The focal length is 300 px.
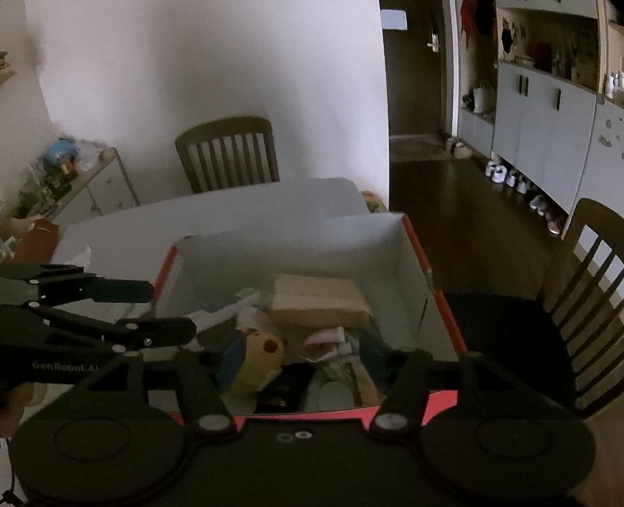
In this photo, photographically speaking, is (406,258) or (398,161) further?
(398,161)

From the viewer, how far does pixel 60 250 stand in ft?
1.975

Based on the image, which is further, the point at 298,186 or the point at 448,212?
the point at 448,212

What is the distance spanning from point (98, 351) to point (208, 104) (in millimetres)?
1291

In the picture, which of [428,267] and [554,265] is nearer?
[428,267]

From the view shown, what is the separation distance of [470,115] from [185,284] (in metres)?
2.857

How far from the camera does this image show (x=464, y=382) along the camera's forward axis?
0.071 meters

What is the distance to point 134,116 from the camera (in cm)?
110.7

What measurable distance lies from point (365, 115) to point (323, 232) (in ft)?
3.559

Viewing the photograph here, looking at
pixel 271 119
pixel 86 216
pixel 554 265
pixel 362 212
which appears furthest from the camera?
pixel 271 119

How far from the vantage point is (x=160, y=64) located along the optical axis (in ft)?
3.212

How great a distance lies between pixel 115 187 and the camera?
116.9 cm

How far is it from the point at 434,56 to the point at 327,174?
213.1 centimetres

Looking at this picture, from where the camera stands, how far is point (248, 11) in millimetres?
891

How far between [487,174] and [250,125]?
6.447 ft

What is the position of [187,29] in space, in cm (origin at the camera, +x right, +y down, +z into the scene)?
(-50.4, -93.7, 90.0)

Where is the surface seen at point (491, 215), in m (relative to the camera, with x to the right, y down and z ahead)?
(1.212, -0.269, 1.756)

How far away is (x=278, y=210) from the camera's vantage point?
573mm

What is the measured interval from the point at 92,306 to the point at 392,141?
111.22 inches

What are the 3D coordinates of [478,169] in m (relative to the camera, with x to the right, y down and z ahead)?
(1.455, -0.745, 2.258)

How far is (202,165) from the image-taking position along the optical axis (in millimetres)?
1287

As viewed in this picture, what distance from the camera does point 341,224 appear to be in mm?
337

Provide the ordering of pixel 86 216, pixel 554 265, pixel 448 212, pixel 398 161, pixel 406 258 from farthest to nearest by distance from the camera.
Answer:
pixel 398 161
pixel 448 212
pixel 86 216
pixel 554 265
pixel 406 258
